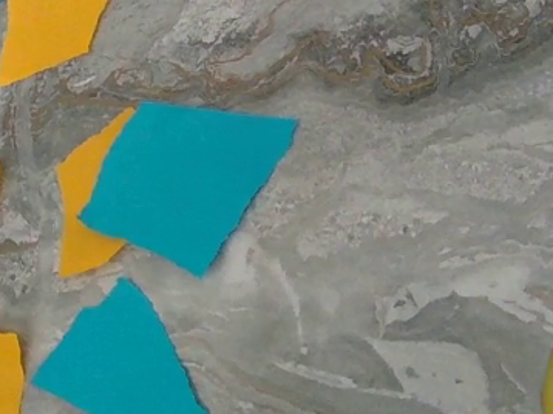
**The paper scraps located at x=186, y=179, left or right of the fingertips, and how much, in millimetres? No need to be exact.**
20mm to the left

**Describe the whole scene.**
Several torn scraps in teal and orange-yellow are scattered over the left side of a grey surface with swirling stone-like patterns. One teal piece overlaps an orange-yellow one, and other scraps are cut off by the edges of the view. The right side is mostly bare, apart from a bit of something yellow at the edge.

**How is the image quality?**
The photo is evenly lit but slightly soft, with limited fine detail.

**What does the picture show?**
Torn pieces of teal and orange-yellow paper lie on a grey, marbled stone-like surface.

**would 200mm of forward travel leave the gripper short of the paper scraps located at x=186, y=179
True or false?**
false

